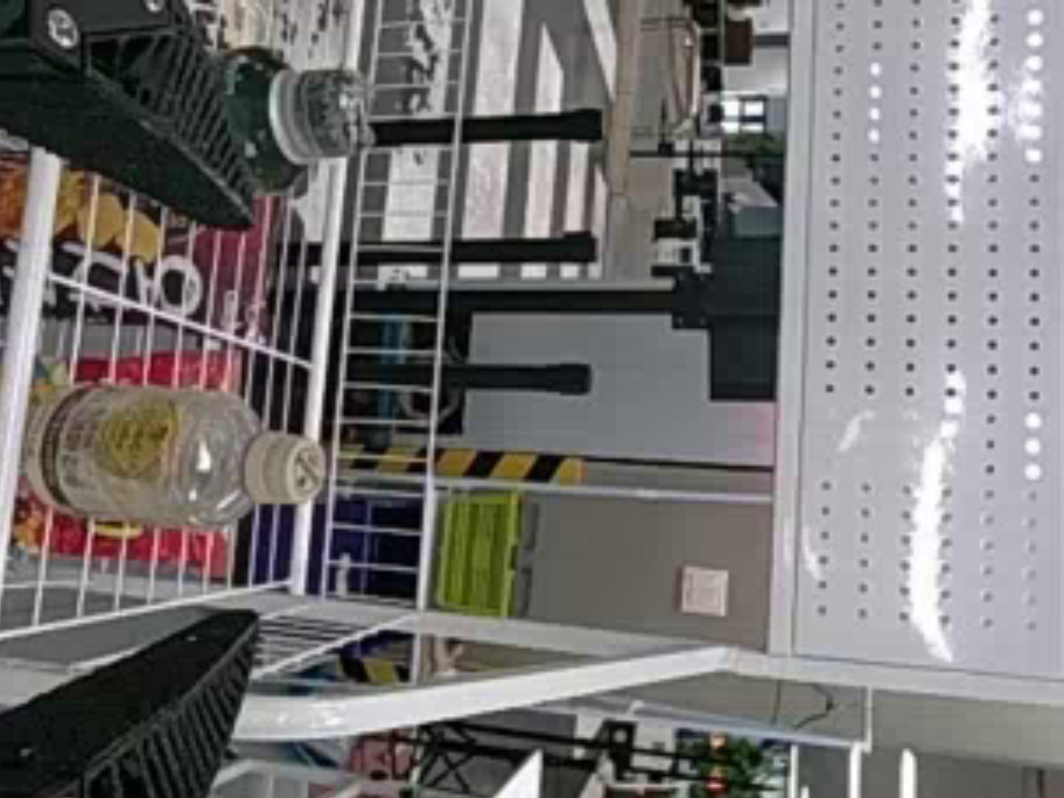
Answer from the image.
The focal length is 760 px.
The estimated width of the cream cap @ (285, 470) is 0.032 meters.
